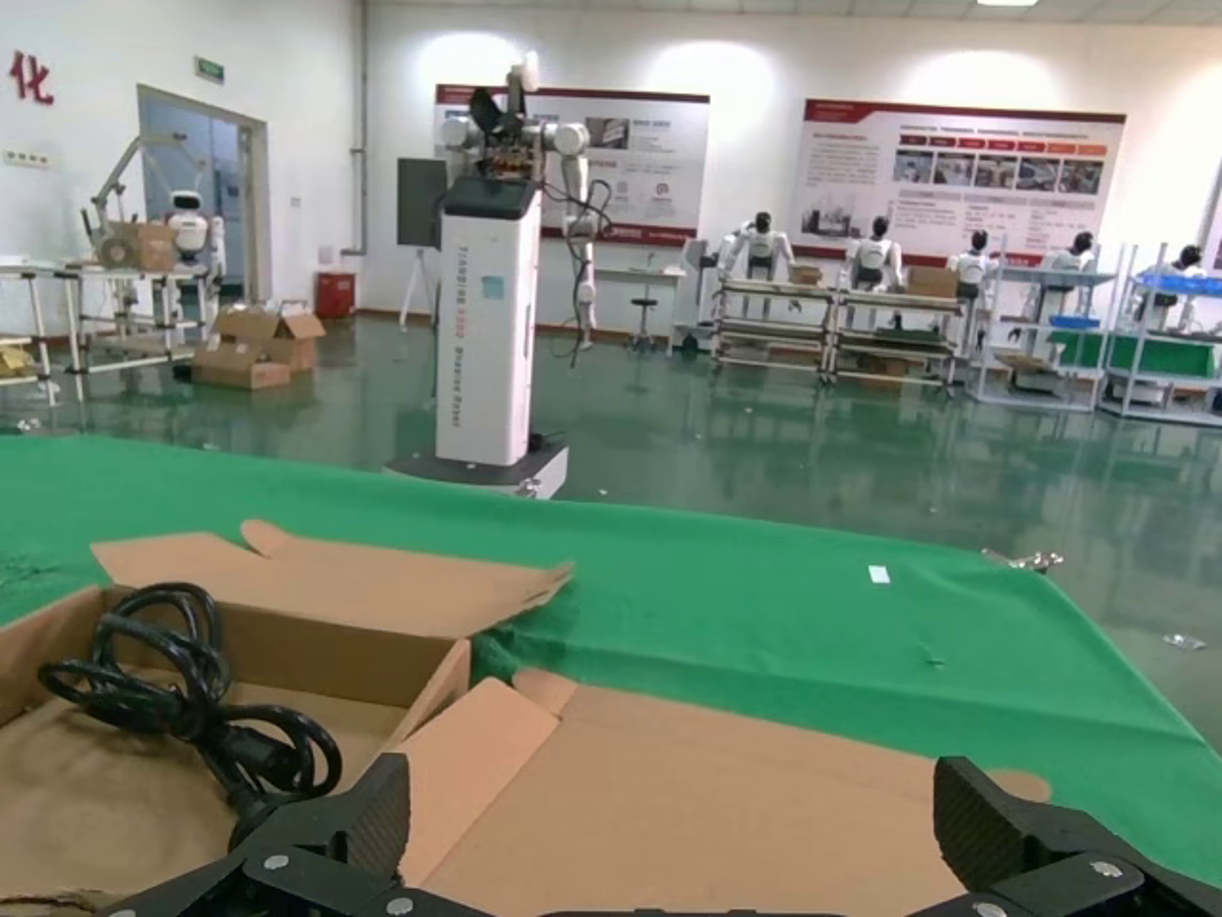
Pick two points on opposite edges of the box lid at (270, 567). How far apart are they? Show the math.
Actual size: about 30.9 cm
Endpoints: (102, 543), (537, 607)
Apparent size = sqrt((537 - 102)^2 + (607 - 543)^2) = 440 px
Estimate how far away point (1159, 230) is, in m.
5.925
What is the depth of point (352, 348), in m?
5.982
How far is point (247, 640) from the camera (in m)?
0.459
